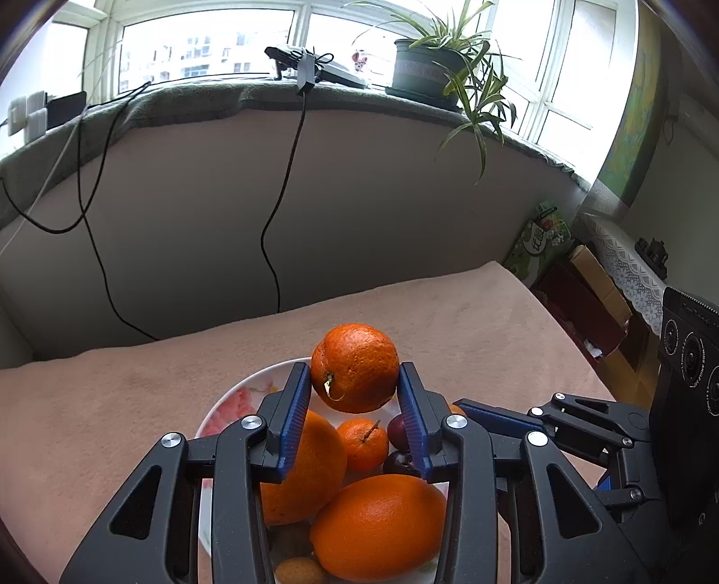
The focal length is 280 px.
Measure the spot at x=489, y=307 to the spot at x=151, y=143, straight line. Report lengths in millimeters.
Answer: 429 mm
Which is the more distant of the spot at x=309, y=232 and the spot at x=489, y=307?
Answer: the spot at x=309, y=232
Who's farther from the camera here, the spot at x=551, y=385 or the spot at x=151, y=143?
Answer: the spot at x=551, y=385
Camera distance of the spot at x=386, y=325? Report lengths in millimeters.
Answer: 265 mm
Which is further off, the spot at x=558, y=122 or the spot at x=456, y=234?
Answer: the spot at x=558, y=122
